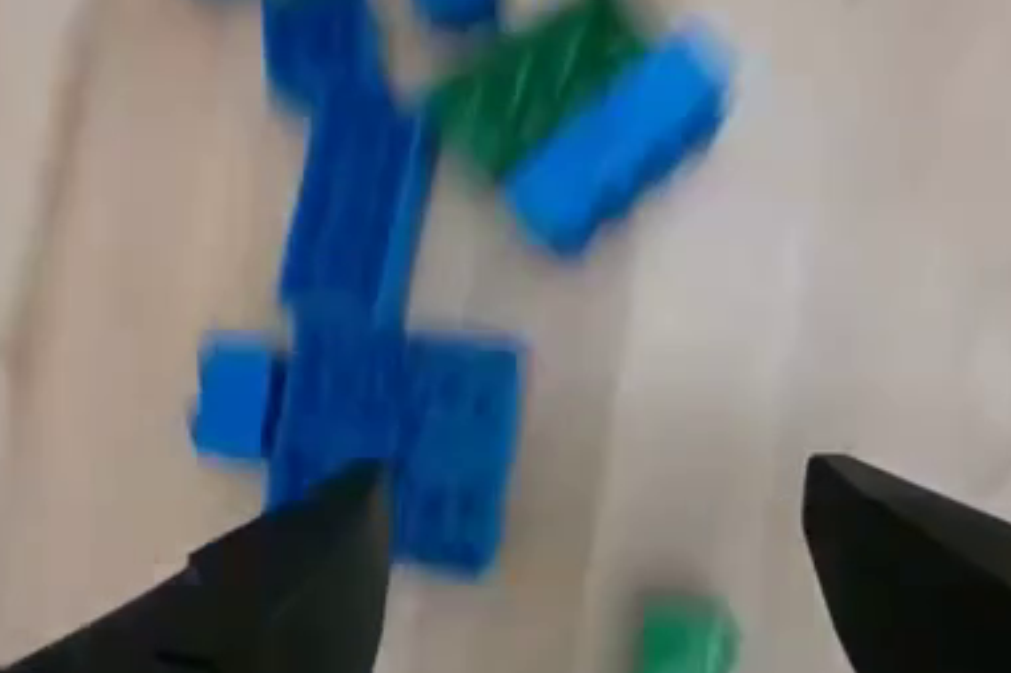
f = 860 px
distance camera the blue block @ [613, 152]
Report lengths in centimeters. 22.5 cm
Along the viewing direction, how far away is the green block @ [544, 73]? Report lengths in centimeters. 24.0 cm
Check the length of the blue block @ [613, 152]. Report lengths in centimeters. 6.6 cm
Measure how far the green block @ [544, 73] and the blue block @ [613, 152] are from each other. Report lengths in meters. 0.035 m
